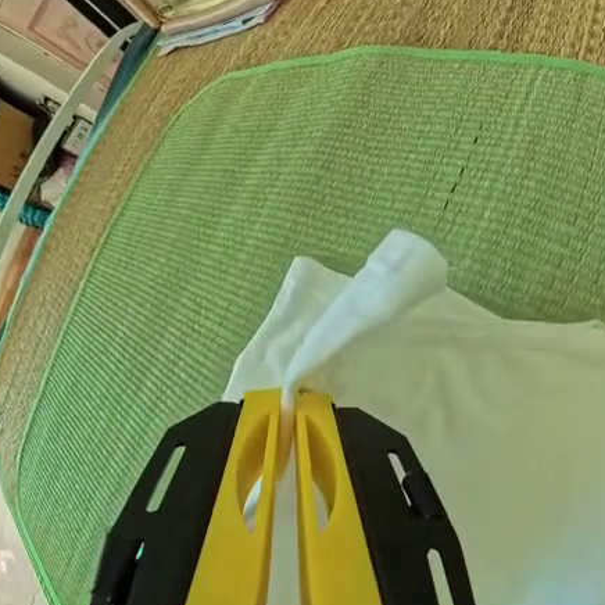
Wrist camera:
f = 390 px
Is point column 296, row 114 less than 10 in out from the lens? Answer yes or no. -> no
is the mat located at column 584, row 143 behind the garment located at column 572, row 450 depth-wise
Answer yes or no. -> yes
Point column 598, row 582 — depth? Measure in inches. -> Approximately 5.4 in.
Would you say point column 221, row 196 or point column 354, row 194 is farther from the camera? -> I'd go with point column 221, row 196.
